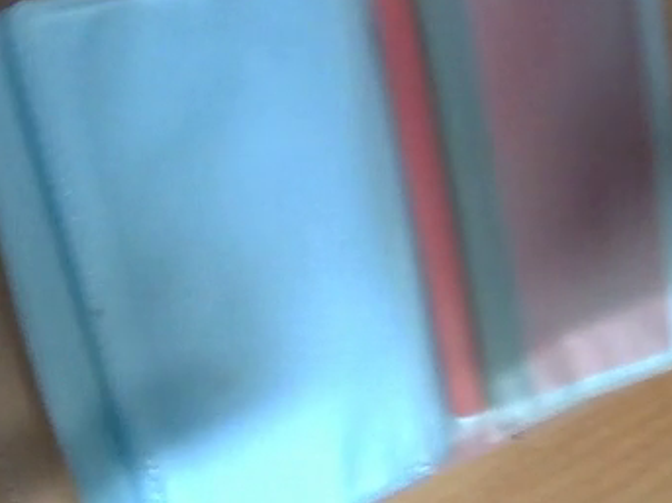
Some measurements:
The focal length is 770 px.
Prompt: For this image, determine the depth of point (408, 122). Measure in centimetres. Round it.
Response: Approx. 14 cm.

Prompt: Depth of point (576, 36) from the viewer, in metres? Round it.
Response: Approx. 0.16 m.

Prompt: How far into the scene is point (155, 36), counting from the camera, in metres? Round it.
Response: Approx. 0.12 m.

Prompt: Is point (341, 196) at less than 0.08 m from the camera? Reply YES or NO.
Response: NO.

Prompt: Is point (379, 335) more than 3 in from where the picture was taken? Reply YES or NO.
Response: YES.

